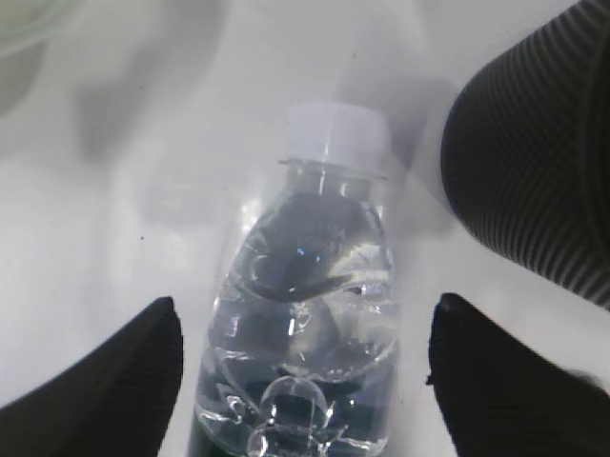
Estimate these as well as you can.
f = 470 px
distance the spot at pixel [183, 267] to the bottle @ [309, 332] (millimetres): 76
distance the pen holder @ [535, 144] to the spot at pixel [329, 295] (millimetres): 62
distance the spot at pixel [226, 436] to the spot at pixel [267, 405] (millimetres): 15
